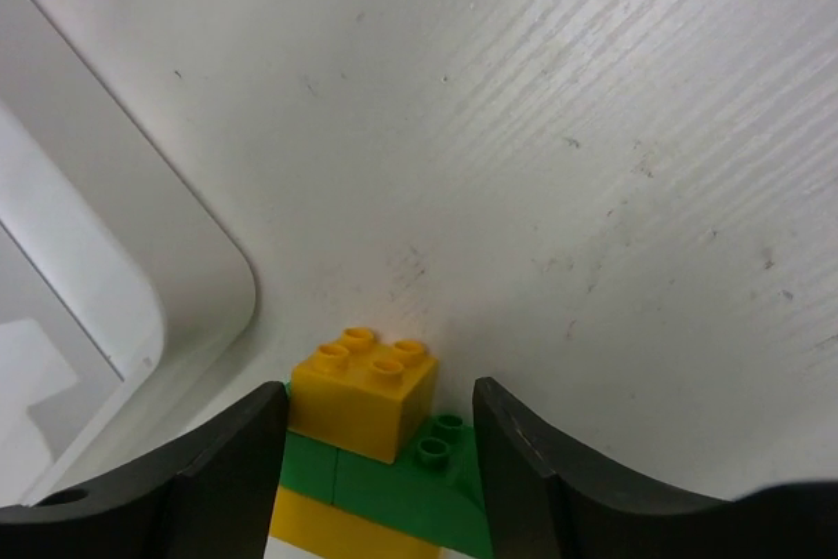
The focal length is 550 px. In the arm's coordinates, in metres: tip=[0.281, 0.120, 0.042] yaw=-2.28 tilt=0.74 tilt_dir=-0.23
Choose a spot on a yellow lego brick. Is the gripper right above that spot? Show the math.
Yellow lego brick: pixel (363, 391)
Spot straight below the gripper: (379, 390)
Offset right in the picture ≈ 0.002 m
Offset up in the picture ≈ 0.004 m
Picture right, in the arm's axes = (cos(yaw), sin(yaw)) = (cos(-2.28), sin(-2.28)) = (-0.651, -0.759)
Picture up, in the arm's axes = (-sin(yaw), cos(yaw)) = (0.759, -0.651)
Move = offset right × picture right + offset up × picture up = 0.002 × (-0.651, -0.759) + 0.004 × (0.759, -0.651) = (0.002, -0.004) m
Target = tip + move = (0.281, 0.120) + (0.002, -0.004) = (0.283, 0.116) m
Distance to move = √(0.002² + (-0.004)²) = 0.004 m
Lined up (within 0.02 m)? 0.004 < 0.02, so yes
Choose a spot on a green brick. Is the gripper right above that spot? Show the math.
Green brick: pixel (308, 460)
Spot straight below the gripper: (379, 390)
Offset right in the picture ≈ -0.016 m
Offset up in the picture ≈ -0.018 m
Picture right, in the arm's axes = (cos(yaw), sin(yaw)) = (cos(-2.28), sin(-2.28)) = (-0.651, -0.759)
Picture up, in the arm's axes = (-sin(yaw), cos(yaw)) = (0.759, -0.651)
Move = offset right × picture right + offset up × picture up = -0.016 × (-0.651, -0.759) + (-0.018) × (0.759, -0.651) = (-0.003, 0.024) m
Target = tip + move = (0.281, 0.120) + (-0.003, 0.024) = (0.278, 0.144) m
Distance to move = √((-0.003)² + 0.024²) = 0.024 m
Lined up (within 0.02 m)? 0.024 ≥ 0.02, so no
